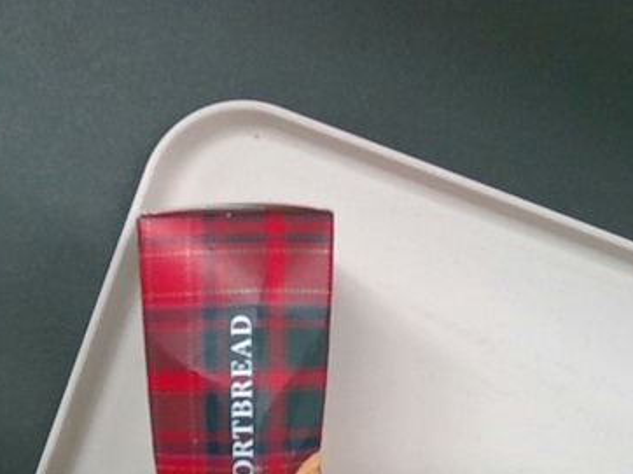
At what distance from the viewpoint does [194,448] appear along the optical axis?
0.419ft

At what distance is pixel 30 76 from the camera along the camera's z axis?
243 mm

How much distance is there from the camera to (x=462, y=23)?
0.851 ft

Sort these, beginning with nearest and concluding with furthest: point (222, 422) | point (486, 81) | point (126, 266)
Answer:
1. point (222, 422)
2. point (126, 266)
3. point (486, 81)

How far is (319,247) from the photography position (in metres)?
0.138

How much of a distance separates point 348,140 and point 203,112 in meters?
0.052

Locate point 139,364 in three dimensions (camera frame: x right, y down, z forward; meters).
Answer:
(-0.063, 0.045, 0.235)

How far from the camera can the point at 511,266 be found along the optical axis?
25.0cm

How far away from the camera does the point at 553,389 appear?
0.806 ft

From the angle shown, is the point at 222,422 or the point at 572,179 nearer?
the point at 222,422

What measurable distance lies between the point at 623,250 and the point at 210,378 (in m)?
0.182

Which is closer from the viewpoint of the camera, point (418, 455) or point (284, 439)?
point (284, 439)

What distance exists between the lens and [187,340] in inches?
5.14

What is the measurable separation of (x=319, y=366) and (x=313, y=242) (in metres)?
0.025

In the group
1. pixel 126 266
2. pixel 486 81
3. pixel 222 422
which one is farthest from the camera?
pixel 486 81

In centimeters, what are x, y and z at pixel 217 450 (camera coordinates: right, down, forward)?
(-1.9, 4.1, 12.7)

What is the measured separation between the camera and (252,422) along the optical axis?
5.03 inches

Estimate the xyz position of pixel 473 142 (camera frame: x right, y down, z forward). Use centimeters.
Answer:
(5.7, -3.4, 25.5)

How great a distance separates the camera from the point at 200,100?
248mm

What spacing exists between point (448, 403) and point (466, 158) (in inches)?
3.51

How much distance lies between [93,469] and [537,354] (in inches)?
6.49

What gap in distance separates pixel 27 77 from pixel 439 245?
0.158m

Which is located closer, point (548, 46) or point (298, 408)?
point (298, 408)
